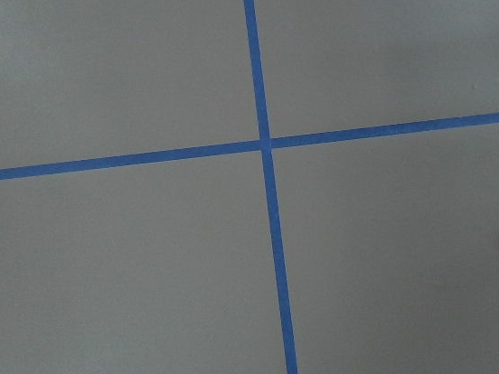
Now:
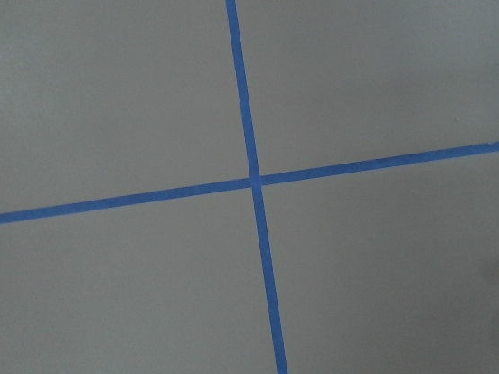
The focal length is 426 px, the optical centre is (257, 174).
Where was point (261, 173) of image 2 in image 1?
[272, 136]
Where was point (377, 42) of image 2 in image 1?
[395, 4]
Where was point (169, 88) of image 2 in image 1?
[178, 45]
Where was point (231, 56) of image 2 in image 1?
[244, 14]
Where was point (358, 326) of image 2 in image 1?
[366, 294]
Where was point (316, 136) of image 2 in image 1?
[329, 99]
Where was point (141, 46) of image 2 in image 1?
[150, 1]
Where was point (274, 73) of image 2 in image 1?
[287, 33]
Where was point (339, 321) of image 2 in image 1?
[347, 288]
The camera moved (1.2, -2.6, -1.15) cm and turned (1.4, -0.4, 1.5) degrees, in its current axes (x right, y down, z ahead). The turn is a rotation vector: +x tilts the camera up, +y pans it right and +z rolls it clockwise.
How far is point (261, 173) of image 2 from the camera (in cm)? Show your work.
Same point in image 1: (272, 136)
Lens distortion: small
Corrected for the turn = (272, 136) rotated by (-1.4, 0.4, -1.5) degrees = (274, 146)
Disparity in y = 146 - 173 = -27 px
Pixels from centre = 146 - 174 = -28 px
Depth = (focal length · move down - pixels from centre · move ahead) / disparity = (426 · (-2.6) - (-28) · (-1.15)) / (-27) = (-1107.6 - 32.2) / (-27) = -1139.8 / (-27) = 42.2 cm
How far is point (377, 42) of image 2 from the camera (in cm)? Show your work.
Same point in image 1: (395, 4)
Lens distortion: small
Corrected for the turn = (395, 4) rotated by (-1.4, 0.4, -1.5) degrees = (393, 12)
Disparity in y = 12 - 42 = -30 px
Pixels from centre = 12 - 174 = -162 px
Depth = (focal length · move down - pixels from centre · move ahead) / disparity = (426 · (-2.6) - (-162) · (-1.15)) / (-30) = (-1107.6 - 186.3) / (-30) = -1293.9 / (-30) = 43.1 cm
